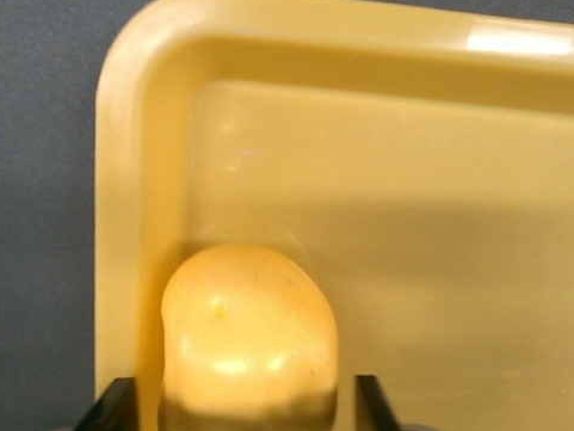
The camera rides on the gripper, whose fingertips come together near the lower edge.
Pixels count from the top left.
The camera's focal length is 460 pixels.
alignment move for the tray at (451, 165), in inches?
Answer:
right 3.0 inches / up 3.5 inches
How far forward, along the gripper's axis, is the tray from the tips of the jaws, in inches?
Answer:
0.8 inches
